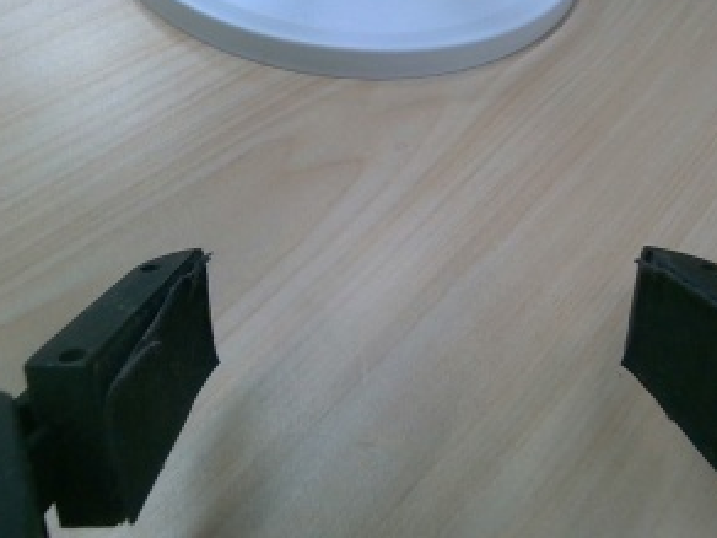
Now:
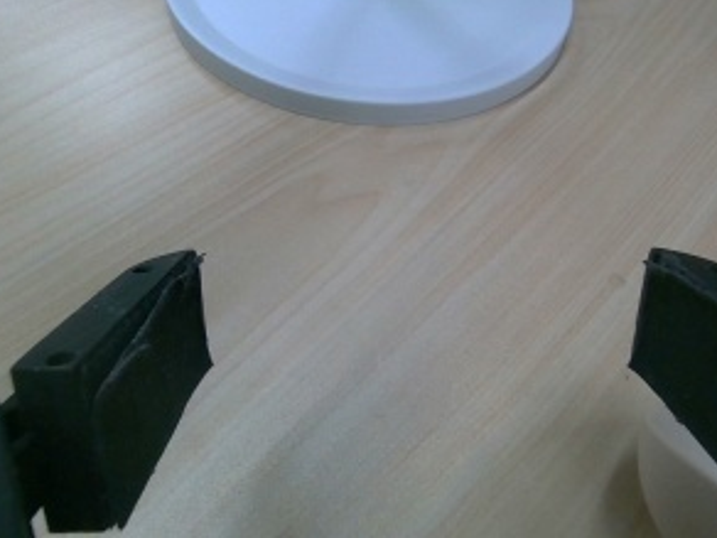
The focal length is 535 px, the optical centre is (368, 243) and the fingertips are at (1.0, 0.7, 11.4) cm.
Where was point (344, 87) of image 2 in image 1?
[322, 30]
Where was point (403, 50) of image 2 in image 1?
out of view
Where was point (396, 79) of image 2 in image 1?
[384, 23]
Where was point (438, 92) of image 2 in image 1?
[434, 38]
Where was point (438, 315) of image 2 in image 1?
[439, 310]
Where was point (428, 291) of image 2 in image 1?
[427, 279]
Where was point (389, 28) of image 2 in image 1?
out of view
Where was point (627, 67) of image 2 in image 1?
[654, 14]
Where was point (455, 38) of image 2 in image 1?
out of view
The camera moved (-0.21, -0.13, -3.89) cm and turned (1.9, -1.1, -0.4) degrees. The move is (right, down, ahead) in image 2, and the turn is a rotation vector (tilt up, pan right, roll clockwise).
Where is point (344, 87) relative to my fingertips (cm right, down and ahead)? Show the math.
Match in image 1: (322, 30)
Lens distortion: small
Without the rotation = (322, 30) rotated by (-1.9, 1.1, 0.4) degrees = (334, 50)
Parallax in y = 50 − 87 = -37 px
Pixels from centre = 50 − 243 = -193 px
Depth = (focal length × move down − pixels from centre × move ahead) / parallax = (535 × (-0.13) − (-193) × (-3.89)) / (-37) = (-69.55 − 750.77) / (-37) = -820.32 / (-37) = 22.2 cm
Right of the camera = (x − centre x) × depth / focal length = (344 − 368) × 22.2 / 535 = -1.0 cm
Down from the camera = (y − centre y) × depth / focal length = (87 − 243) × 22.2 / 535 = -6.5 cm
From the fingertips = (right, down, depth) − fingertips = (-1.0, -6.5, 22.2) − (1.0, 0.7, 11.4) = (-2.0, -7.2, 10.8) cm
Between the fingers? no
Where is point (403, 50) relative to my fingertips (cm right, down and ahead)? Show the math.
Match in image 1: out of view, so can't triangulate
Depth by eye ≈ 24.3 cm
Right of the camera = (x − centre x) × depth / focal length = (403 − 368) × 24.3 / 535 = 1.6 cm
Down from the camera = (y − centre y) × depth / focal length = (50 − 243) × 24.3 / 535 = -8.8 cm
From the fingertips = (right, down, depth) − fingertips = (1.6, -8.8, 24.3) − (1.0, 0.7, 11.4) = (0.6, -9.5, 12.9) cm
Between the fingers? no
